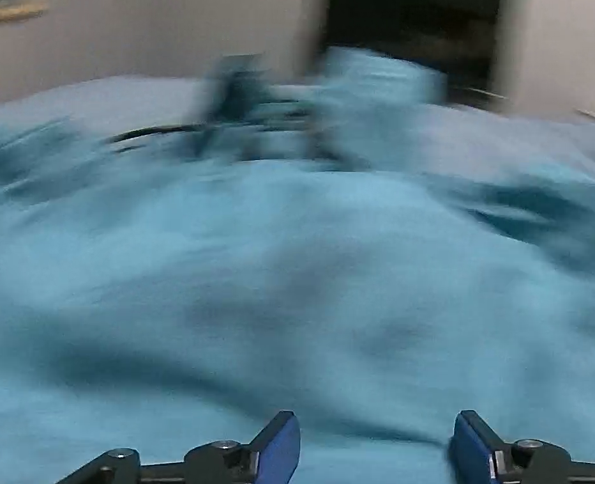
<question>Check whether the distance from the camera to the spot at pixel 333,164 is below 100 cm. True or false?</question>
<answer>true</answer>
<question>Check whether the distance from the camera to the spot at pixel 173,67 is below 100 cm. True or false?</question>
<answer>false</answer>
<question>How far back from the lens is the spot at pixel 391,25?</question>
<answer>approximately 168 cm</answer>
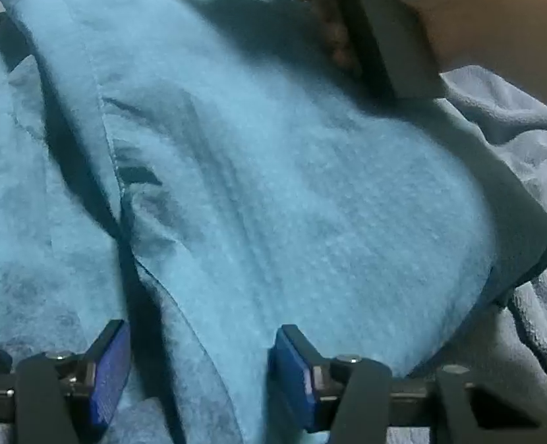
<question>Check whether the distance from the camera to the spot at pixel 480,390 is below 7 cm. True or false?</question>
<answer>false</answer>
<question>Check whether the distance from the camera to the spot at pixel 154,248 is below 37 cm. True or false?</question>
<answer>true</answer>
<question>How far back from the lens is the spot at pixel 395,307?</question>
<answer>approximately 17 cm</answer>
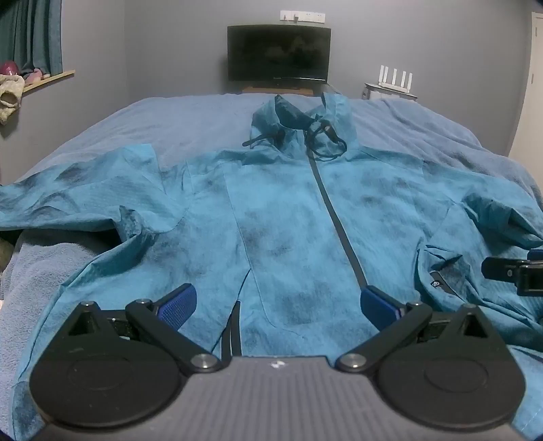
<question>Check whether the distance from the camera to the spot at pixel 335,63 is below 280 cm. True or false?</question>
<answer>true</answer>
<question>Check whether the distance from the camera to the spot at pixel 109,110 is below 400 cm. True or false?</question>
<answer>true</answer>
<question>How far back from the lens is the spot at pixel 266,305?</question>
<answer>approximately 32 cm</answer>
